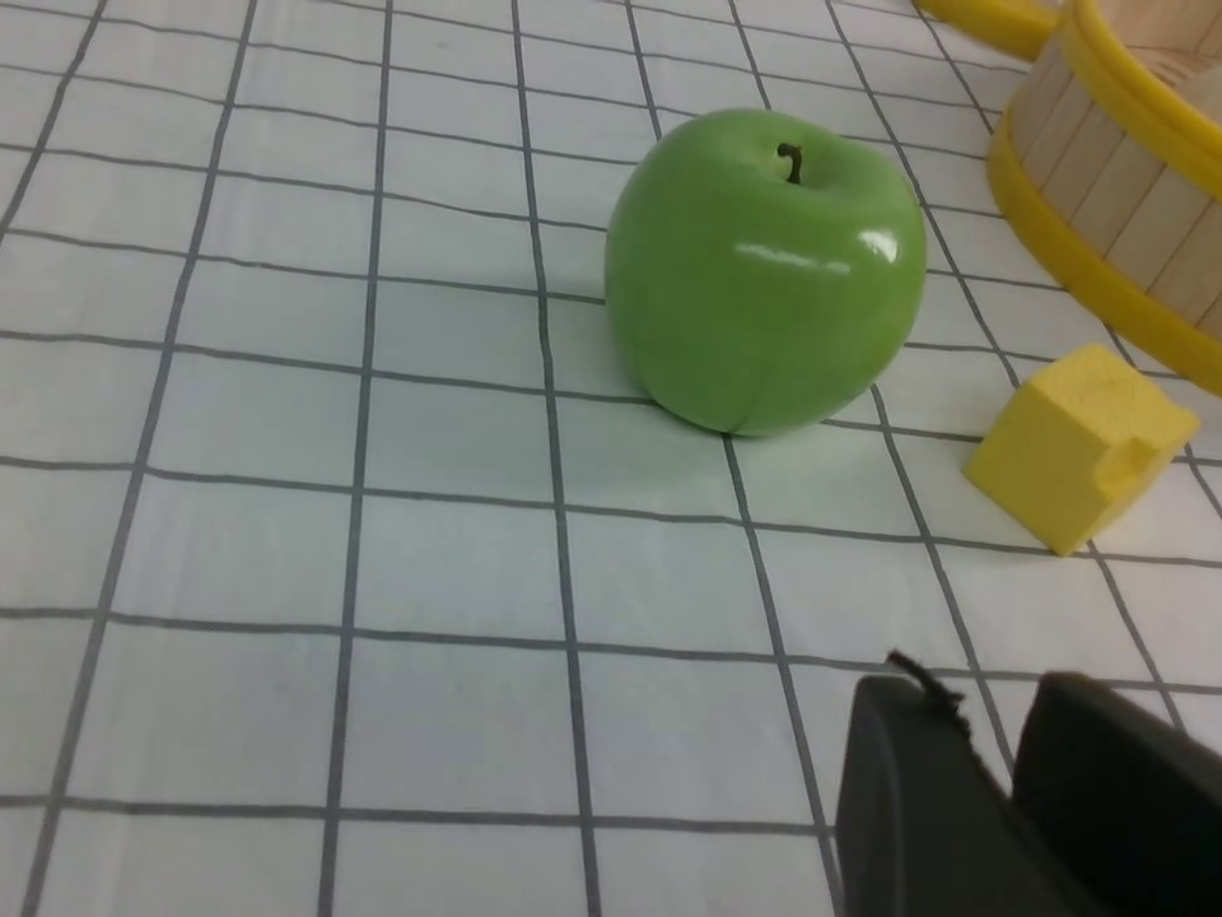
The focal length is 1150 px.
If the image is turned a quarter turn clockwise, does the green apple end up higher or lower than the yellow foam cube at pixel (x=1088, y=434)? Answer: higher
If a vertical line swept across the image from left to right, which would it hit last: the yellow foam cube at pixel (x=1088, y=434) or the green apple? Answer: the yellow foam cube
